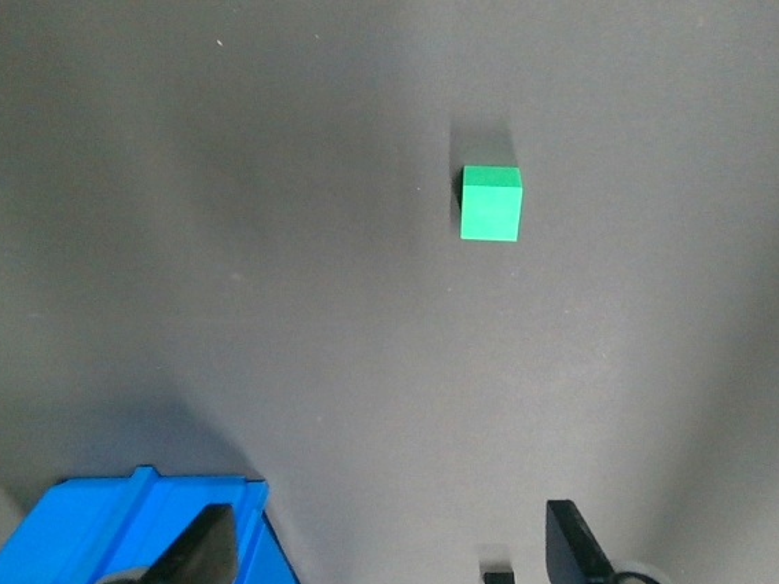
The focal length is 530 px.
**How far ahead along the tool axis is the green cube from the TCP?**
roughly 0.165 m

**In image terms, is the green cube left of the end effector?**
no

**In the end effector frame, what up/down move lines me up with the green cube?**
0.136 m up

